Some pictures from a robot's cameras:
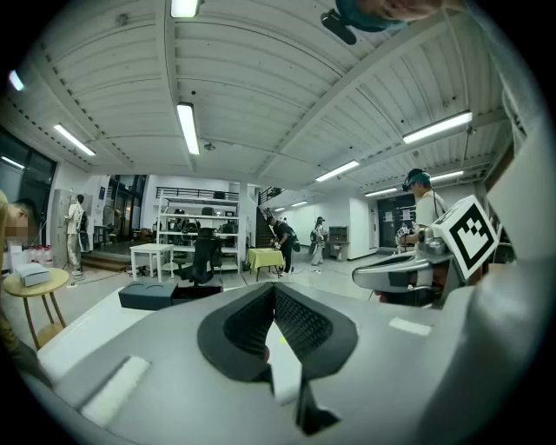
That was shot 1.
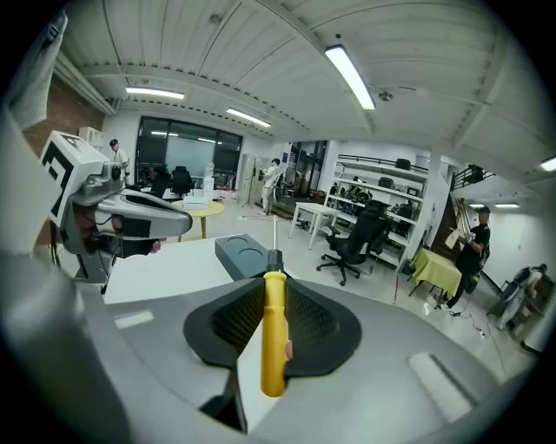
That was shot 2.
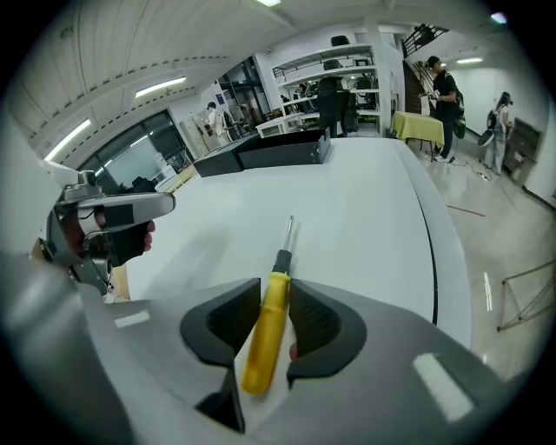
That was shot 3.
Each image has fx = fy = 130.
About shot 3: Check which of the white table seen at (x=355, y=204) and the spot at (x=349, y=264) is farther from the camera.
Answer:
the white table seen at (x=355, y=204)
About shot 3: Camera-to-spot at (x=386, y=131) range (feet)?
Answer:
6 ft
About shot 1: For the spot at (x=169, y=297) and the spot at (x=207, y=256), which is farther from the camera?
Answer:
the spot at (x=207, y=256)
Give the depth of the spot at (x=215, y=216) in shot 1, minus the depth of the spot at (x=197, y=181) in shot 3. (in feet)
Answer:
8 ft
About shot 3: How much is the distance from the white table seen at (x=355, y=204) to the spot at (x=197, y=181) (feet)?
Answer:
2 ft
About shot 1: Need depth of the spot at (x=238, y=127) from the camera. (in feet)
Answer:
7 ft
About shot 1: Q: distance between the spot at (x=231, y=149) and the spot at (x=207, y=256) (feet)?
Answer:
8 ft
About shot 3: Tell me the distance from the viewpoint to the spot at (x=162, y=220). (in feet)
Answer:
1 ft
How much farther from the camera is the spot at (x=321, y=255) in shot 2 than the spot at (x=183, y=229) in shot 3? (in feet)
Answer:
6 ft
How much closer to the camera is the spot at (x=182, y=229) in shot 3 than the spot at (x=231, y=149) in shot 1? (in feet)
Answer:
8 ft
